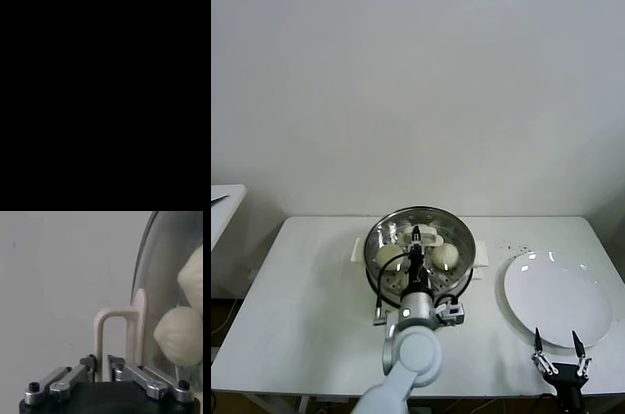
Between the surface at x=5, y=390 and the surface at x=16, y=256, the distance is 12.6 inches.
The vector from the surface at x=99, y=222 to the surface at x=49, y=362 has a length of 13.6 inches.
As far as I can tell, the surface at x=49, y=362 is 21.2 inches from the camera.
The surface at x=99, y=222 appears at a camera distance of 19.9 inches.
A string stretched from the surface at x=37, y=357 to the surface at x=66, y=313 would measure 5.0 inches.
The camera is separated from the surface at x=37, y=357 by 21.0 inches.
